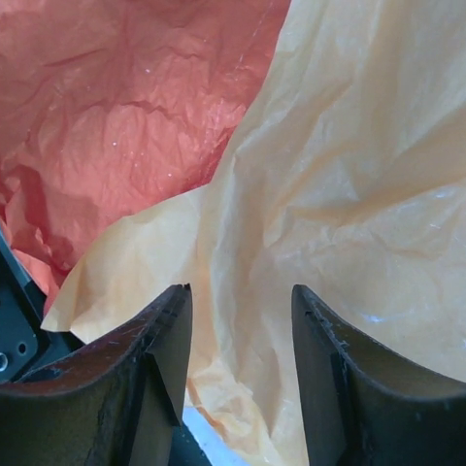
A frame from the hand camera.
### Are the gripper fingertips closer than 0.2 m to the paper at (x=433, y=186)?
yes

